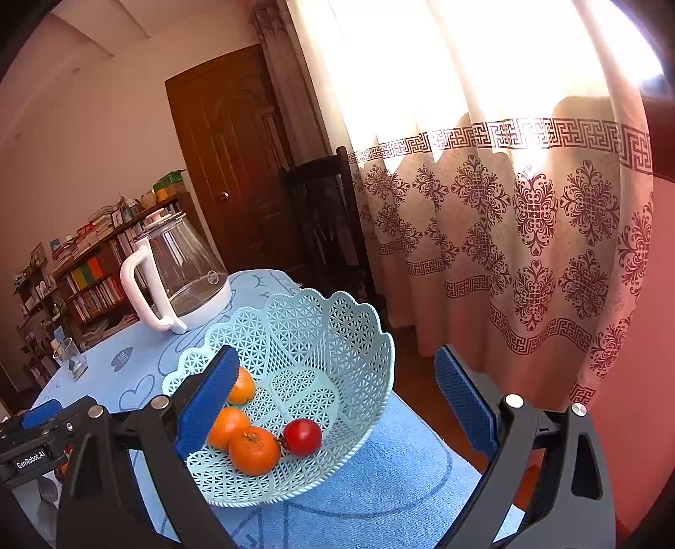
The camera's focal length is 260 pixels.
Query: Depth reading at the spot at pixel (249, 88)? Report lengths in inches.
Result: 60.6 inches
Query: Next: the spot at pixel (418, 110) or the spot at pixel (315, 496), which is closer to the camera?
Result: the spot at pixel (315, 496)
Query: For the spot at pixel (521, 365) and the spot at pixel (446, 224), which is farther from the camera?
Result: the spot at pixel (446, 224)
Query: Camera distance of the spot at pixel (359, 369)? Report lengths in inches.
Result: 8.0 inches
